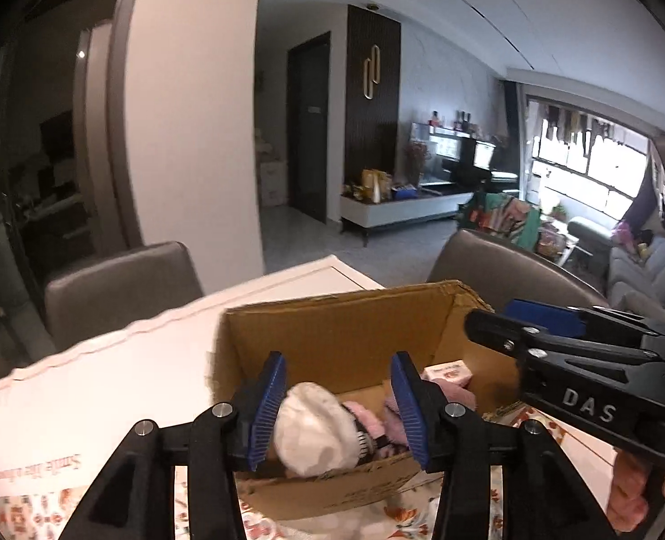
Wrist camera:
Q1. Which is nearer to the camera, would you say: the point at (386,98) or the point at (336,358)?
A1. That's the point at (336,358).

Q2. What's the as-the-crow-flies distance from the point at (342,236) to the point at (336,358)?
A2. Approximately 2.40 m.

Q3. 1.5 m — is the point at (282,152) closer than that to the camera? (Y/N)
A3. N

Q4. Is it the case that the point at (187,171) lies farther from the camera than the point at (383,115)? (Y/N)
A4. N

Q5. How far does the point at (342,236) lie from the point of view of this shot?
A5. Somewhere near 2.64 m.

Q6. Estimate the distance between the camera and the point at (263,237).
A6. The camera is 2.61 m from the point at (263,237).

